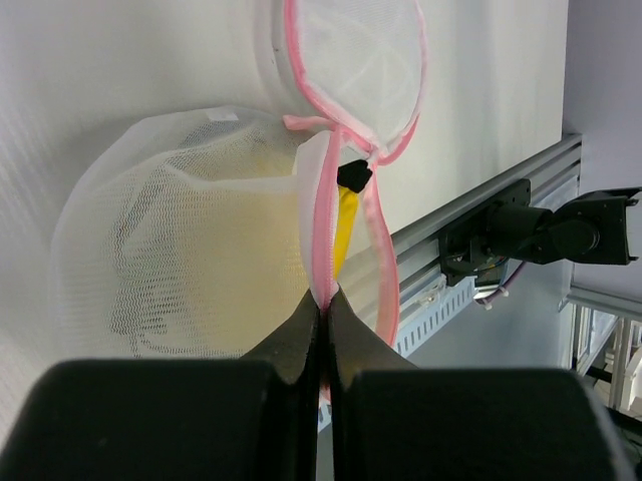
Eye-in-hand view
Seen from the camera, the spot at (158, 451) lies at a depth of 3.0 centimeters.
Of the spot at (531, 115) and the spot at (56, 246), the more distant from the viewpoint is the spot at (531, 115).
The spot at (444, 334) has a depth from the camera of 46.6 centimeters.
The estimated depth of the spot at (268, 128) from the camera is 24.7 centimeters.
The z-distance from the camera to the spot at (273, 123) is 25.5 centimeters.
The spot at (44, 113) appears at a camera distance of 18.3 centimeters.
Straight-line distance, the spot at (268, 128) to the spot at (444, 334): 33.5 centimeters.
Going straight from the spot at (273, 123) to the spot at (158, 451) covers 24.4 centimeters.
